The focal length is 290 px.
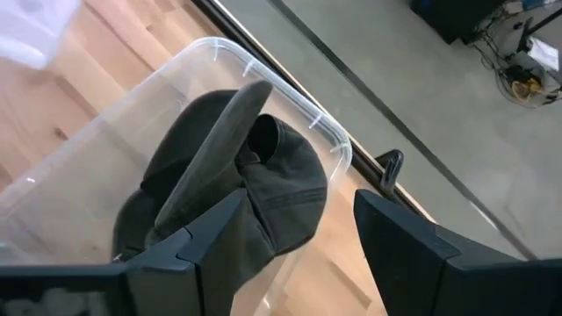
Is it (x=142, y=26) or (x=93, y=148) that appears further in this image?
(x=142, y=26)

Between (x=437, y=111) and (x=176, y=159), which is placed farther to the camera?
(x=437, y=111)

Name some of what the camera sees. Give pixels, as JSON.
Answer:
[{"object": "clear bin", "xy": [329, 132]}, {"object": "dark hat", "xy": [236, 185]}]

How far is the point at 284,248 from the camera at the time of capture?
21.0cm

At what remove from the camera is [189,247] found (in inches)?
2.52

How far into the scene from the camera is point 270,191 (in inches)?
9.34

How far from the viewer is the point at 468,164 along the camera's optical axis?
6.370 ft

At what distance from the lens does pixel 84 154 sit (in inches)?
13.33

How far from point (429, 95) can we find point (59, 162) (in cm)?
225.1

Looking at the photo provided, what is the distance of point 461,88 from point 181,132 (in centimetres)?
253.7

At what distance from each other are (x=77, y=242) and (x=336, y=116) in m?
1.53

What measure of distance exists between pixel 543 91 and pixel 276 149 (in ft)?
11.17

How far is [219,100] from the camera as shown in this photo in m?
0.29

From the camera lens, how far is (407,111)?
1918mm

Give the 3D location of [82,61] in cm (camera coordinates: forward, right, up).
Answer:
(38.0, -26.5, 13.1)

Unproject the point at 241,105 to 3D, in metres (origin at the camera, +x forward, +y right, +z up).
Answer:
(0.204, -0.027, 0.037)

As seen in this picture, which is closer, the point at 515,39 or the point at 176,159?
the point at 176,159

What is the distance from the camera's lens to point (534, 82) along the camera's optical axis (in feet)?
8.55
